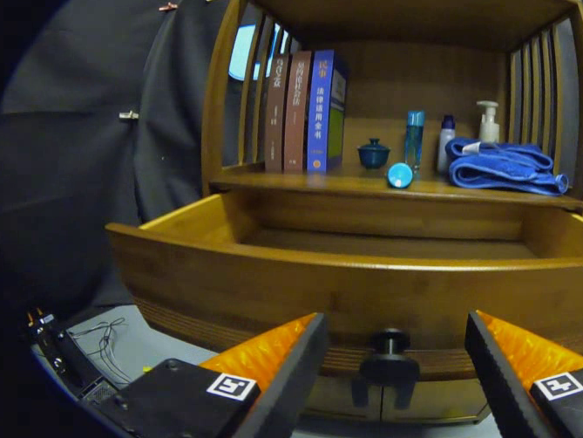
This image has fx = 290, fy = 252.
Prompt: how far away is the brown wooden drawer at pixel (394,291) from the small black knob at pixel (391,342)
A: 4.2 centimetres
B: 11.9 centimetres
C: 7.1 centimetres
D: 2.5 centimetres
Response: A

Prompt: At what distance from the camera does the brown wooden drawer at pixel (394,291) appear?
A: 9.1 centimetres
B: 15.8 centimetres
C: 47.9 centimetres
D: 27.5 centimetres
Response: B

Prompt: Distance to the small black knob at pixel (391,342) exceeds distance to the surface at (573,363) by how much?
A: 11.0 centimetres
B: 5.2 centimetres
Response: A

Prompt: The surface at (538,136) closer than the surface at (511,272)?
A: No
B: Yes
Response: A

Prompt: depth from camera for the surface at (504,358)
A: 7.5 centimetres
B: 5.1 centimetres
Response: A

